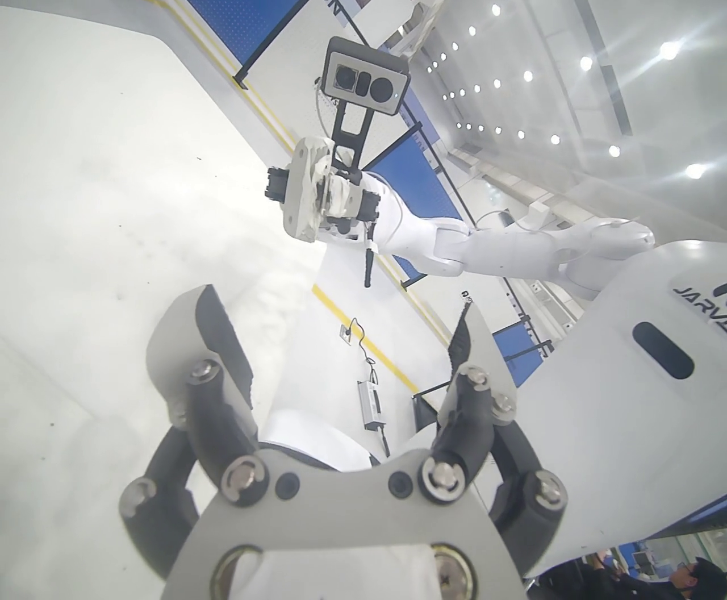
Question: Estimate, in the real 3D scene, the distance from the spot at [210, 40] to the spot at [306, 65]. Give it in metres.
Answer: 0.95 m

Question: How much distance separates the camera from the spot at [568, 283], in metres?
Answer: 0.43 m

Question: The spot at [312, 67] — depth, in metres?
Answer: 2.47 m

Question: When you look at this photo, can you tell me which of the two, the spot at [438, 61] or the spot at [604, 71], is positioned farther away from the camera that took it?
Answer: the spot at [438, 61]

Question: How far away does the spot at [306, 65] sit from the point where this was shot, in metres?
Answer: 2.47 m

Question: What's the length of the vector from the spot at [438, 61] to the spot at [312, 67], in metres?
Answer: 4.46 m

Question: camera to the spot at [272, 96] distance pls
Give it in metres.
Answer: 2.65 m

